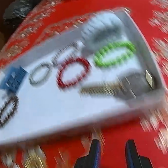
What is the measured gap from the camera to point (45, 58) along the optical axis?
1.139ft

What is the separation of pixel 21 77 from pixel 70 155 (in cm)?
22.3

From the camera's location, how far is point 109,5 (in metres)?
0.395

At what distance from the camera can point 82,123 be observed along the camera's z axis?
17.3cm

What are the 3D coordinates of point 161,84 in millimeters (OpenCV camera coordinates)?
(83, -1, 150)

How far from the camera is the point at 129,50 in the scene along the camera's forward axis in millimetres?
235

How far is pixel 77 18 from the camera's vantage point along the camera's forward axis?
420 millimetres

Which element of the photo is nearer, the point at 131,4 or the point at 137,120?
the point at 137,120

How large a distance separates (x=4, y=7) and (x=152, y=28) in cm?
113.6

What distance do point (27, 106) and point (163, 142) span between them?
9.50 inches

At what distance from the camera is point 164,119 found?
156 millimetres

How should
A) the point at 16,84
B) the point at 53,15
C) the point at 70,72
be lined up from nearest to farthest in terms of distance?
the point at 70,72 < the point at 16,84 < the point at 53,15

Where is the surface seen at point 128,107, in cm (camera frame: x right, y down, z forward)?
(4.6, 2.4, 15.3)

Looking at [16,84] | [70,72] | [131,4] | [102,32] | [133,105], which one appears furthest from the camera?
[131,4]

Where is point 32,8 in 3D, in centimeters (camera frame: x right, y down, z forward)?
(-33.8, -48.3, 85.7)

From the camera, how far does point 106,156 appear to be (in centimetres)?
16.3

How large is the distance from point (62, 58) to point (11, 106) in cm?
15.0

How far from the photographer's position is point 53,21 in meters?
0.496

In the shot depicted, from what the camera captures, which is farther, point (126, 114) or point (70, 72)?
point (70, 72)

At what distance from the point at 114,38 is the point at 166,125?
0.574 ft

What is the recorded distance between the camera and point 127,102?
0.627ft

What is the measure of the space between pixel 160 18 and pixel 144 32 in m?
0.063

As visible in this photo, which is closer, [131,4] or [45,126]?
[45,126]
